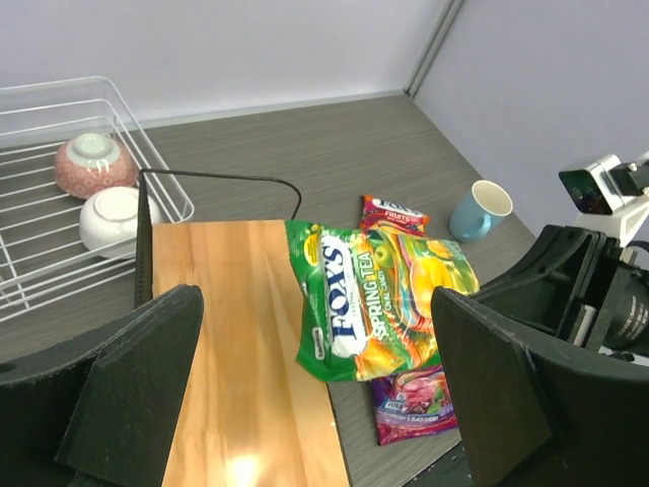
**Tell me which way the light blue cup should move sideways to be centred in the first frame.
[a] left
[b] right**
[a] left

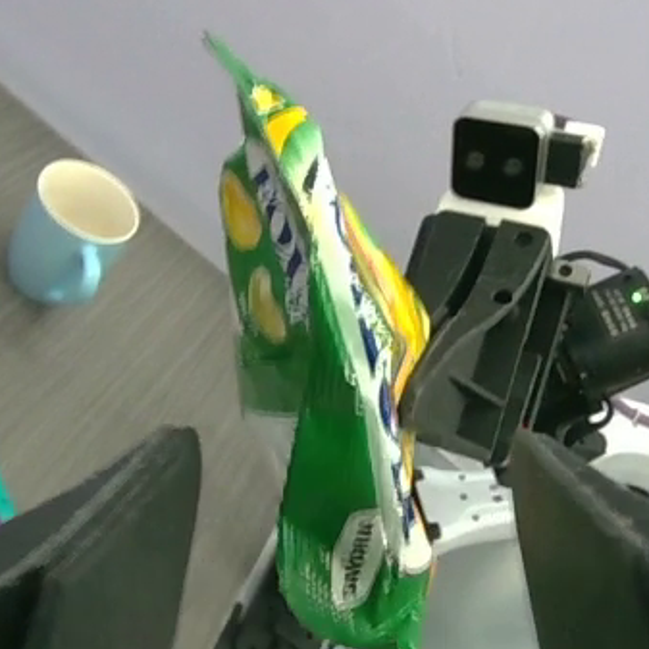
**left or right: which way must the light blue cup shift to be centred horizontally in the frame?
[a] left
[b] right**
[b] right

